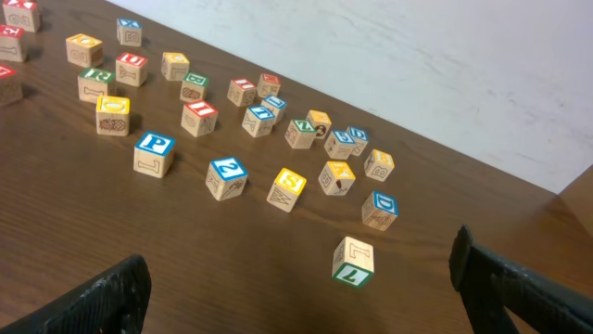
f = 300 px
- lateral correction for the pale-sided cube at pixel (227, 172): left
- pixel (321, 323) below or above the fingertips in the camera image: below
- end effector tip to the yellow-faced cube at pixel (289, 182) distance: 23 centimeters
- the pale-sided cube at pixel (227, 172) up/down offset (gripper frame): down by 6 centimeters
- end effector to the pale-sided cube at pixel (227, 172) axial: 20 centimeters
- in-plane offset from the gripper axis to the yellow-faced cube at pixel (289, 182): left by 1 centimeter, down by 8 centimeters
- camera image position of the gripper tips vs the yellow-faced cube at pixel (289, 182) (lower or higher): lower
